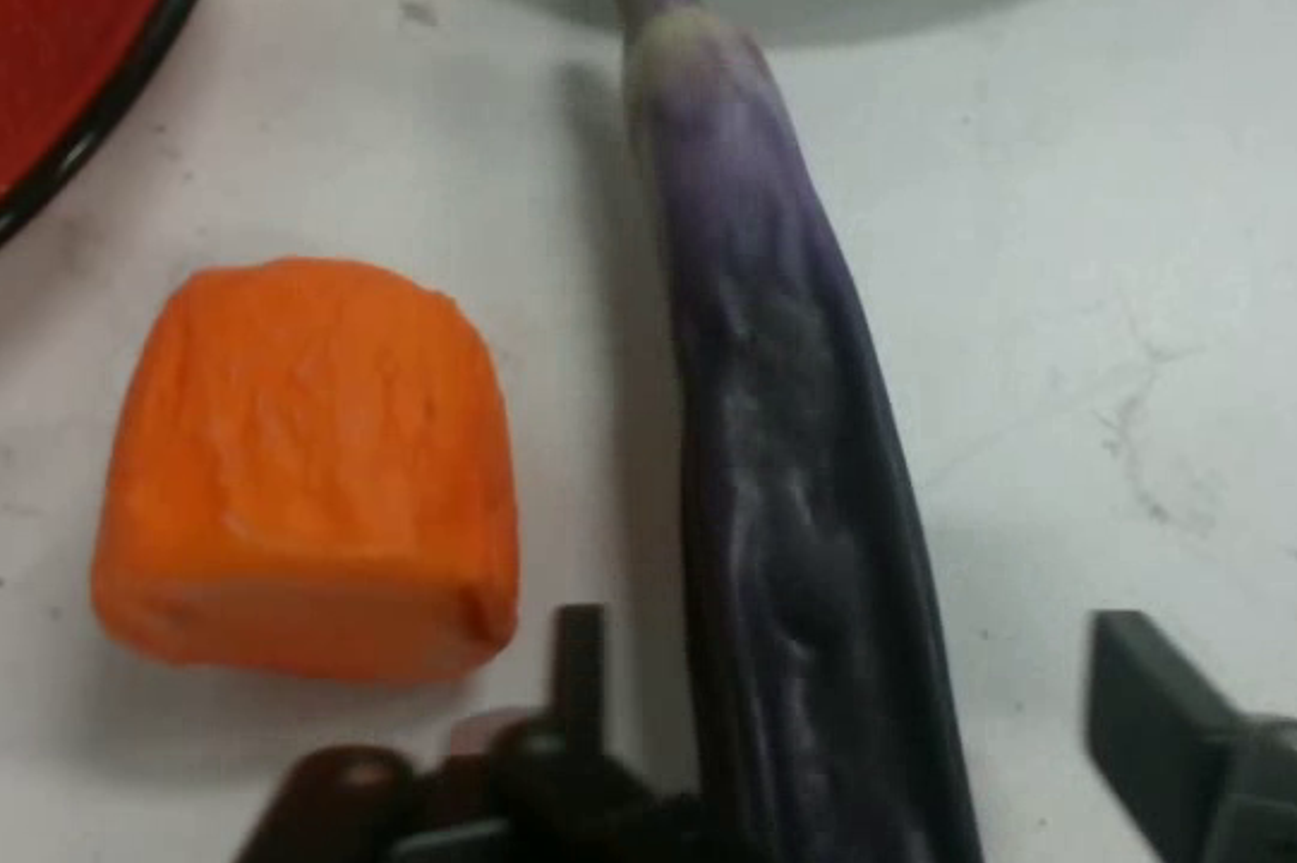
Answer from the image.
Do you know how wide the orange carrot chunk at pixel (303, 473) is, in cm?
5.5 centimeters.

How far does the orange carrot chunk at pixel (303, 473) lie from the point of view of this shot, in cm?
19.1 centimeters.

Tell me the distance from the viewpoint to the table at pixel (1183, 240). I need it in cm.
24.8 centimeters.

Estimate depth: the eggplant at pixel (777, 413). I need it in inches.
8.3 inches.

